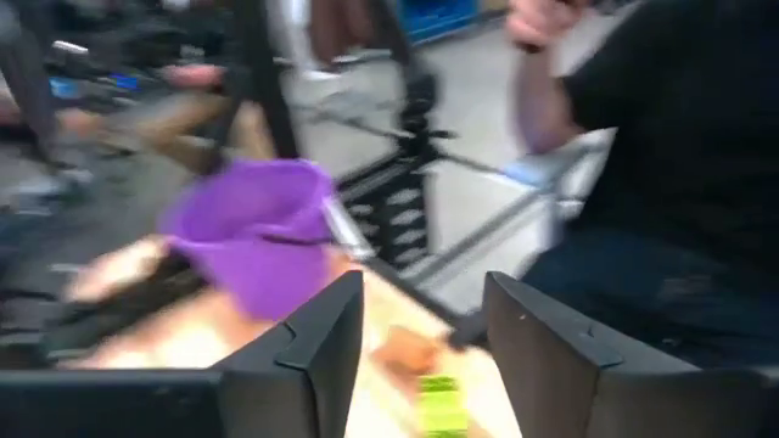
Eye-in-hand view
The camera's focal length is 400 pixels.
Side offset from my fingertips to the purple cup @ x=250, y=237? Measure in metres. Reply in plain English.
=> The arm's lateral step to align the jaws with the purple cup @ x=250, y=237 is 0.132 metres left.
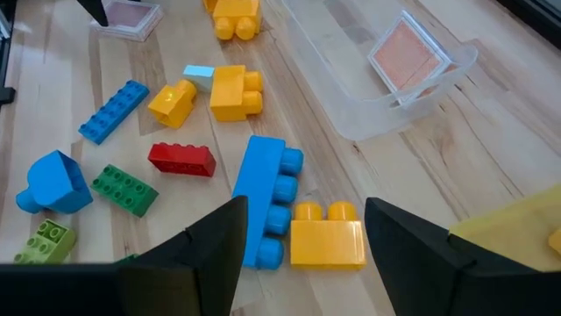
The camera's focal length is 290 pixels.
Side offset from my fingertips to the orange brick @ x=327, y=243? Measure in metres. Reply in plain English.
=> The arm's lateral step to align the jaws with the orange brick @ x=327, y=243 is 0.030 metres right.
